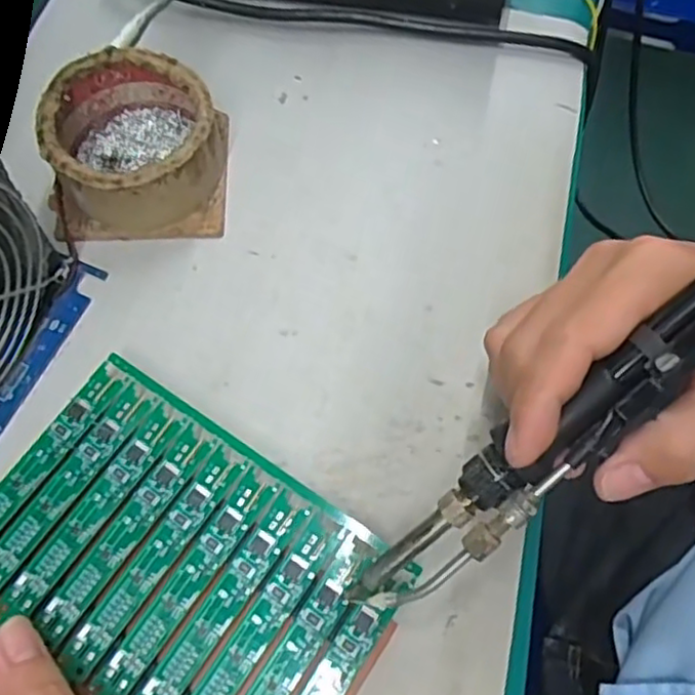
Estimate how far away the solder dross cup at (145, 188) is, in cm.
35.2
